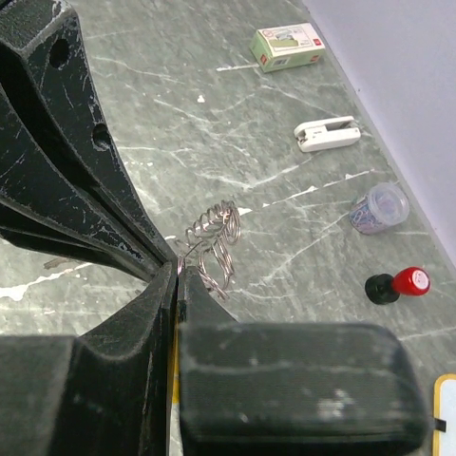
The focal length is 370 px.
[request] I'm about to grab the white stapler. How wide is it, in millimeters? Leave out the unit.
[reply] 44
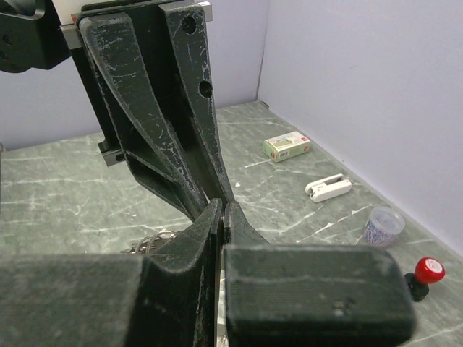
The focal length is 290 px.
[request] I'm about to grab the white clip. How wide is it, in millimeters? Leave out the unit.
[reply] 44
